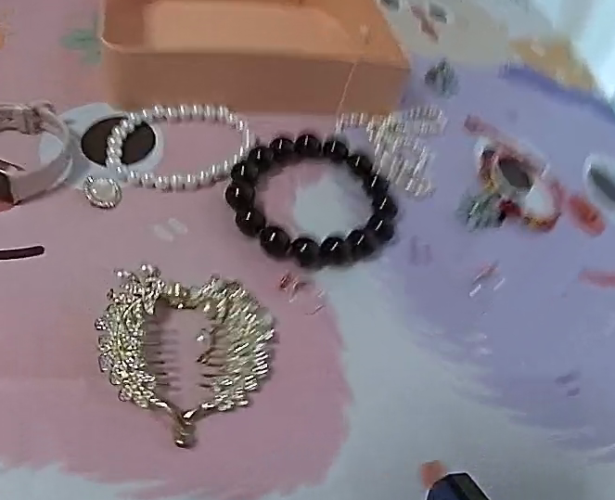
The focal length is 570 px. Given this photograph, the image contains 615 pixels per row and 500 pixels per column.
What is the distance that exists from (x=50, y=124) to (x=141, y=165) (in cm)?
5.9

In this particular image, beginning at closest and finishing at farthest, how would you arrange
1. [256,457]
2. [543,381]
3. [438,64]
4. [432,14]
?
[256,457]
[543,381]
[438,64]
[432,14]

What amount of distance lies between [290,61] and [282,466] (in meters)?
0.210

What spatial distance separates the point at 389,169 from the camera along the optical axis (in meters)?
0.333

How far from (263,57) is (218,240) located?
4.19 inches

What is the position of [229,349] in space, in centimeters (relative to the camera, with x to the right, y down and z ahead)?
(-3.4, 4.3, 24.5)

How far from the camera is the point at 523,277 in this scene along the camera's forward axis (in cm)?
31.5

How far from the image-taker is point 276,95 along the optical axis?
1.068ft

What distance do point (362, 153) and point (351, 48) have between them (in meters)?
0.117

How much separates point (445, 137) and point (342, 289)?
15.0cm

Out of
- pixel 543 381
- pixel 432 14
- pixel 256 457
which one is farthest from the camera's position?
pixel 432 14

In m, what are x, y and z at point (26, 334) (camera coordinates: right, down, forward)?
(-0.121, 0.035, 0.224)

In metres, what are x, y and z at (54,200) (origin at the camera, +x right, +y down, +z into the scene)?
(-0.126, -0.027, 0.267)

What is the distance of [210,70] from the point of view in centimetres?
30.1

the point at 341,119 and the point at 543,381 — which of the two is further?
the point at 341,119

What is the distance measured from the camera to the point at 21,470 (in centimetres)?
19.2

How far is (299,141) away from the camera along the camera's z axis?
0.315m

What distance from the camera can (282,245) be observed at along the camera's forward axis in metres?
0.272

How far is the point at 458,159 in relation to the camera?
35.8 centimetres

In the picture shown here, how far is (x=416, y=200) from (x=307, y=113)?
0.083m

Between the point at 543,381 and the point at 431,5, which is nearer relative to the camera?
the point at 543,381

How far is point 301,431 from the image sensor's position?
23.2cm

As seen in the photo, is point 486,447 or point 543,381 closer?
point 486,447
